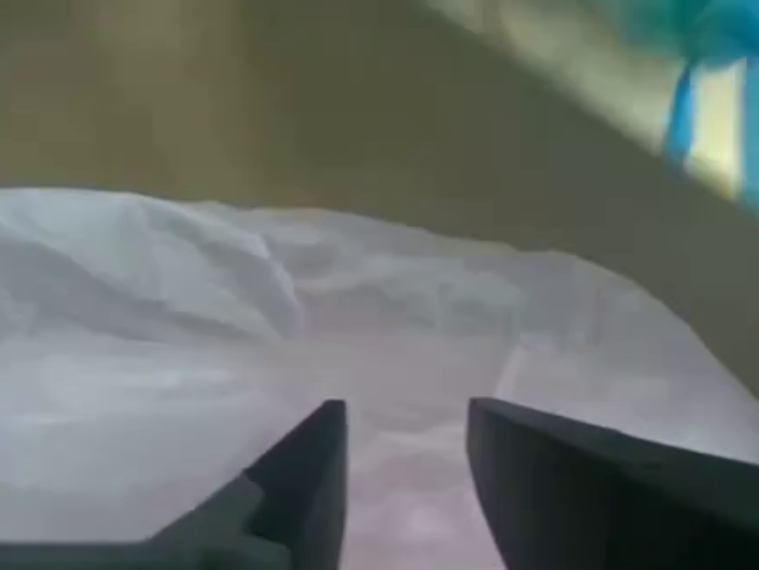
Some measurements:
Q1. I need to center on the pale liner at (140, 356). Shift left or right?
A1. Left.

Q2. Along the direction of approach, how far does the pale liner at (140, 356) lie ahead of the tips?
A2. 17.9 cm.

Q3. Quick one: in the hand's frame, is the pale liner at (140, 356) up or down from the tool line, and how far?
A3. Down 6.7 cm.

